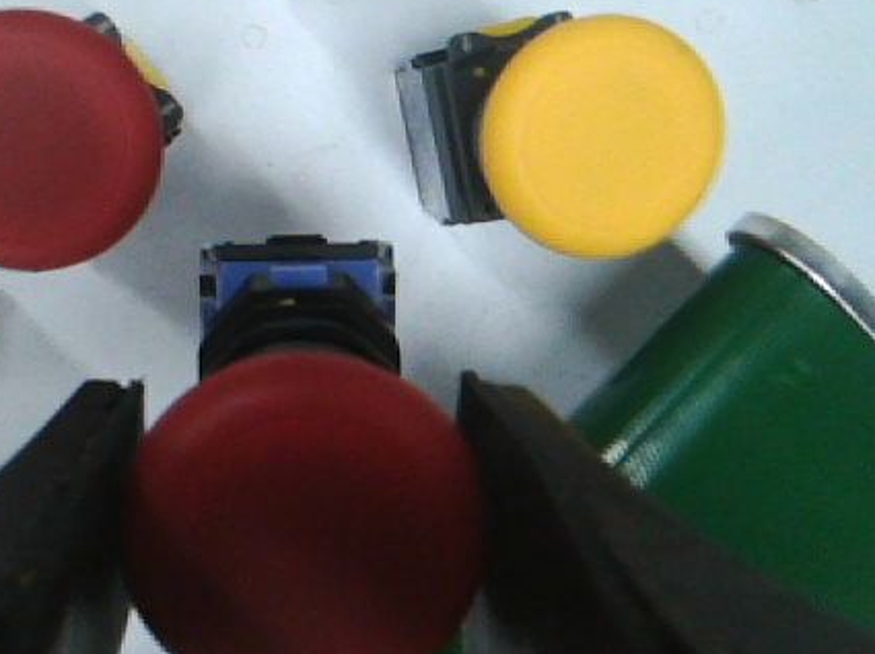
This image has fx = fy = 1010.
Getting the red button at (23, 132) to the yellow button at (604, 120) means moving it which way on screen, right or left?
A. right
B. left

A. right

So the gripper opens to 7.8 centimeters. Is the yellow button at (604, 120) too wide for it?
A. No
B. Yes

A. No

